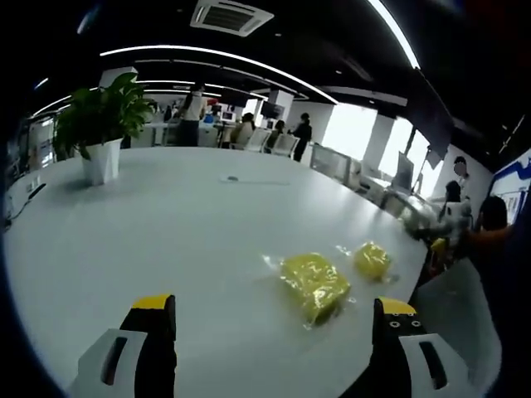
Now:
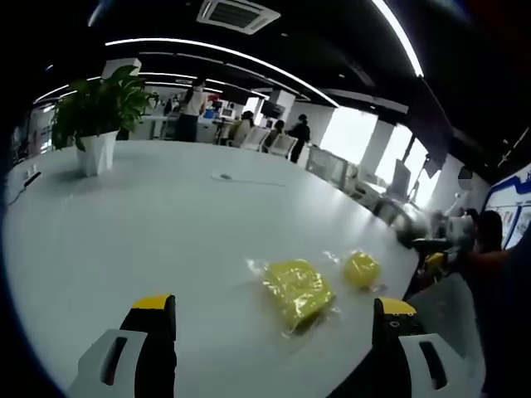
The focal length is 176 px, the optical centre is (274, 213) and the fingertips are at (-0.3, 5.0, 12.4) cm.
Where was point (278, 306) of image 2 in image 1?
[297, 299]
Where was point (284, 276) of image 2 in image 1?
[301, 270]
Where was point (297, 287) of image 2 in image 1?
[314, 280]
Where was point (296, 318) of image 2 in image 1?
[315, 310]
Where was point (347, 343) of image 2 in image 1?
[365, 333]
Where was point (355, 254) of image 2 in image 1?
[366, 247]
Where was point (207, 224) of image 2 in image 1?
[217, 224]
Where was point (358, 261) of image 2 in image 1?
[369, 253]
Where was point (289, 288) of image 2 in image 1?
[306, 281]
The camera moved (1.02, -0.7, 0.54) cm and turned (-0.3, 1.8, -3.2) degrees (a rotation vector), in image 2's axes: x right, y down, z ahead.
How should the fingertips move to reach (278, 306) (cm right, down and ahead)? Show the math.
Same point in image 1: (297, 299)
Lens distortion: small
Corrected for the turn = (297, 299) rotated by (0.3, -1.8, 3.2) degrees = (287, 299)
Parallax in x = 287 - 278 = 9 px, too small to triangulate
Estimated depth ≈ 21.5 cm
Right of the camera ≈ 0.6 cm
Down from the camera ≈ 12.6 cm
Offset = (right, down, depth) - fingertips = (0.6, 12.6, 21.5) - (-0.3, 5.0, 12.4) = (0.9, 7.6, 9.1) cm
Between the fingers? no
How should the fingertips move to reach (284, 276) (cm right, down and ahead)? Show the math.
Same point in image 1: (301, 270)
Lens distortion: small
Corrected for the turn = (301, 270) rotated by (0.3, -1.8, 3.2) degrees = (292, 270)
Parallax in x = 292 - 284 = 8 px, too small to triangulate
Estimated depth ≈ 22.6 cm
Right of the camera ≈ 1.5 cm
Down from the camera ≈ 8.5 cm
Offset = (right, down, depth) - fingertips = (1.5, 8.5, 22.6) - (-0.3, 5.0, 12.4) = (1.8, 3.5, 10.2) cm
Between the fingers? no
